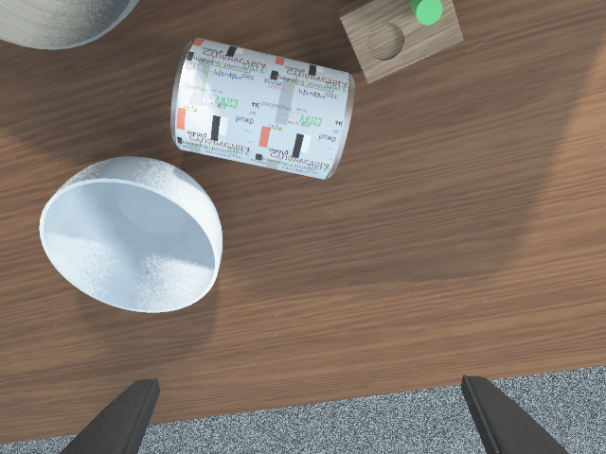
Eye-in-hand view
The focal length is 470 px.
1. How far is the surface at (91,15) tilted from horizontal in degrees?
68 degrees
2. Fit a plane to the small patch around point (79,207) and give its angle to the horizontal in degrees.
63 degrees
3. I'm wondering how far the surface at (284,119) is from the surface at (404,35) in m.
0.10 meters
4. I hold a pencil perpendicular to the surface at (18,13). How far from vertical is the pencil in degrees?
77 degrees
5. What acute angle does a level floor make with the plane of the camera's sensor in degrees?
38 degrees
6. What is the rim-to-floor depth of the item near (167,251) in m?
0.07 meters
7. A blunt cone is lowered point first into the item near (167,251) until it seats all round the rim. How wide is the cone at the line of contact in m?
0.13 meters
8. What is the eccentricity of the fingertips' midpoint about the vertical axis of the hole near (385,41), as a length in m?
0.06 meters
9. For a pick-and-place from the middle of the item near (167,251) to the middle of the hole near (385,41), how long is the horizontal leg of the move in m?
0.23 meters
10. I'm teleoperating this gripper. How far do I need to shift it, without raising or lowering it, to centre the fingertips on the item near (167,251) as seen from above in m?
0.18 meters
